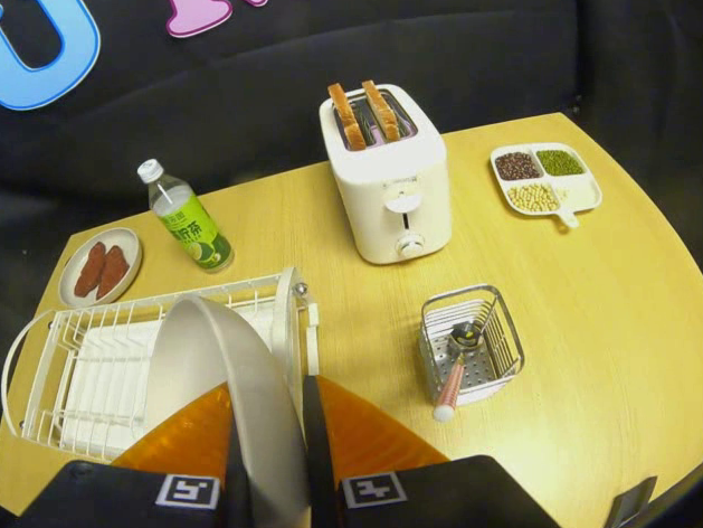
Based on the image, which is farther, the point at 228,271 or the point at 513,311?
the point at 228,271

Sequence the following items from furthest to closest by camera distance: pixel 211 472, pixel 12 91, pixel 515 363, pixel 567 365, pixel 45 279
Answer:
pixel 45 279, pixel 12 91, pixel 567 365, pixel 515 363, pixel 211 472

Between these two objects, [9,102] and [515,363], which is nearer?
[515,363]

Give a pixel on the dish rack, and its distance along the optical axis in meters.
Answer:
(83, 368), 0.413 meters

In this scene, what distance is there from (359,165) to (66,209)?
2.391 feet

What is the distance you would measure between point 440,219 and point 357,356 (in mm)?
196

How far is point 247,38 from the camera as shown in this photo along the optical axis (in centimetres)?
47.1

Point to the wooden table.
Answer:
(620, 324)

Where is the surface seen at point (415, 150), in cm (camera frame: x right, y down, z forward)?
(6.8, -12.8, 35.0)

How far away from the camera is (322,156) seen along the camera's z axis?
2.306ft

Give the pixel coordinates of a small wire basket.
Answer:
(472, 345)

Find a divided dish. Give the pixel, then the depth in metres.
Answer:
(547,179), 0.474 metres

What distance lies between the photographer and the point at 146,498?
0.055m

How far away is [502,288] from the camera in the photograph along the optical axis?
1.351 ft

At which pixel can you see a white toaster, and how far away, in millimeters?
(390, 189), 353 millimeters

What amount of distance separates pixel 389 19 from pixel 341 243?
0.459 meters

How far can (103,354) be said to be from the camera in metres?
0.426

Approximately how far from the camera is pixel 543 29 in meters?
0.561

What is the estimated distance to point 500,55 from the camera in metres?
0.603

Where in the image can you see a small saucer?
[101, 266]

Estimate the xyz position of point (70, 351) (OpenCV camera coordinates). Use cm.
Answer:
(-42.1, 17.0, 42.9)

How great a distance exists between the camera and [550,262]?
16.34 inches

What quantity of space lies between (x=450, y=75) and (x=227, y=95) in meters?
0.437
